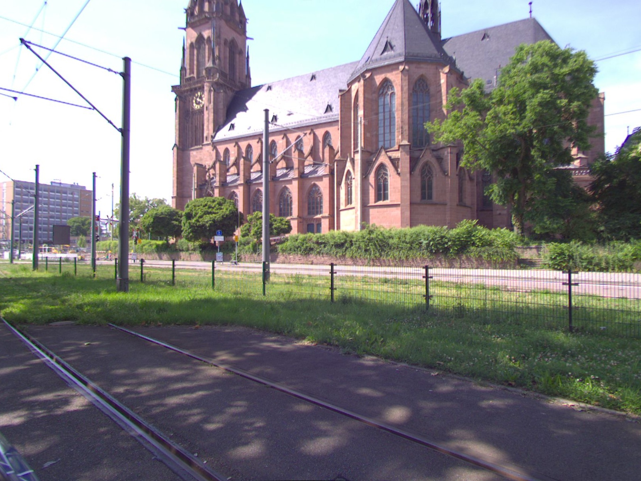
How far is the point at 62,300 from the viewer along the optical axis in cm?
1130

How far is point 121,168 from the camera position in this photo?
41.4ft

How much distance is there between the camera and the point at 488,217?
46568 mm

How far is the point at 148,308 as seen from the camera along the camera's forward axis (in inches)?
362

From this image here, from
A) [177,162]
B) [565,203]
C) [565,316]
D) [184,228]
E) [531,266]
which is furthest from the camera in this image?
[177,162]

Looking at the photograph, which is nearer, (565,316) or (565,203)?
(565,316)

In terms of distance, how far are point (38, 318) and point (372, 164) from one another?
36630 millimetres

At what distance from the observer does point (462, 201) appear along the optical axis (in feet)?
142

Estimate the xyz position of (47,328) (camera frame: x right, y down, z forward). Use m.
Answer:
(-5.16, 1.61, 7.43)

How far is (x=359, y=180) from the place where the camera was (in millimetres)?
37408

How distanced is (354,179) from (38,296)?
33437 millimetres

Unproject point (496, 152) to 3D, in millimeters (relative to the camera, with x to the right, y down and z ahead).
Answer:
(13528, -6540, 31007)

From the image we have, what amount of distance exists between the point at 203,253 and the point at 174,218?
32.9 ft

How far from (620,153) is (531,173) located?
5727 mm

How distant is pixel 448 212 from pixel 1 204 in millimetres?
49163

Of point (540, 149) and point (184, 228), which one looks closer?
point (540, 149)

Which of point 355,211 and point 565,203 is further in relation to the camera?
point 355,211

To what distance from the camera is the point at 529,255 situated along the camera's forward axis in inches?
1253

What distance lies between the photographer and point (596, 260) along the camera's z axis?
26.0 meters

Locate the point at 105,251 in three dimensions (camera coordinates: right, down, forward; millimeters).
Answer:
(-37797, 1851, 69415)

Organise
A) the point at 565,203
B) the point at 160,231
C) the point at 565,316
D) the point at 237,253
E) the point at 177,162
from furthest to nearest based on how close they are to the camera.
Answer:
the point at 177,162 > the point at 160,231 > the point at 237,253 > the point at 565,203 > the point at 565,316

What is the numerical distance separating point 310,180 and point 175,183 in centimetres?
3239

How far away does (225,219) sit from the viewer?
4771 cm
